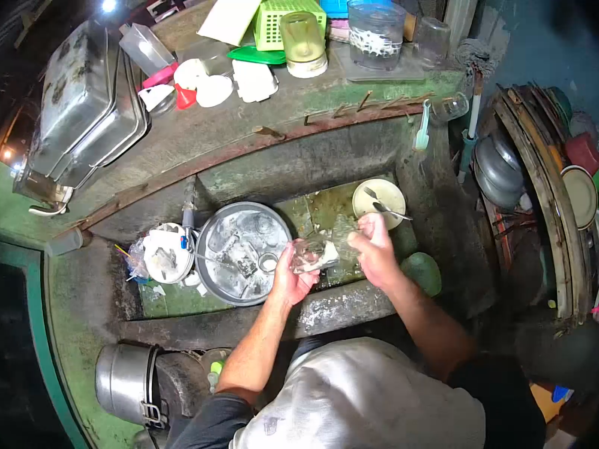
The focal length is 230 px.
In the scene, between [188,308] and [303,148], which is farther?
[188,308]

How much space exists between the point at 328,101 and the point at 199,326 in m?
0.795

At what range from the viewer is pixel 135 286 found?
0.919 metres

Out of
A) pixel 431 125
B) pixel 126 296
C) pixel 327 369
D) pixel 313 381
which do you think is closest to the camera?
pixel 313 381

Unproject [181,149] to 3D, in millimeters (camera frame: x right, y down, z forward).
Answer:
(-292, -188, 502)

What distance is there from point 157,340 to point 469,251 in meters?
1.138

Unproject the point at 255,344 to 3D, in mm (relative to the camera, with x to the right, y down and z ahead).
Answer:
(-84, 233, 400)

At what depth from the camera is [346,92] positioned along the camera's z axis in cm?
45.4

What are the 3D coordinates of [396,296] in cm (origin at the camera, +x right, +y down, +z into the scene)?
(17.1, 12.4, 36.5)

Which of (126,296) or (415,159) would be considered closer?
(415,159)

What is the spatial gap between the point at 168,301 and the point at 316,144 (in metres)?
0.956

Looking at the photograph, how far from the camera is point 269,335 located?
41.9 cm

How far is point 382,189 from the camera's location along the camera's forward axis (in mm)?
899

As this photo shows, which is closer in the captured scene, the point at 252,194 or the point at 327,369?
the point at 327,369

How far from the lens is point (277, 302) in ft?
1.502

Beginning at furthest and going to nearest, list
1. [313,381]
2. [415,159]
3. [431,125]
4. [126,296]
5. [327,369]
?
1. [126,296]
2. [415,159]
3. [431,125]
4. [327,369]
5. [313,381]

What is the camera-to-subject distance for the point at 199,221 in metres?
0.834

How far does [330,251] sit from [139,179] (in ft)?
1.804

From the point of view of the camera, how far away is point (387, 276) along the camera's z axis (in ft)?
1.218

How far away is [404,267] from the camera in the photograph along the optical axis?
639mm

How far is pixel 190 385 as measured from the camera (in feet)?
1.769

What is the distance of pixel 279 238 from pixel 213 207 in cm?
27.6

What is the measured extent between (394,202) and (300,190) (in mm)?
384
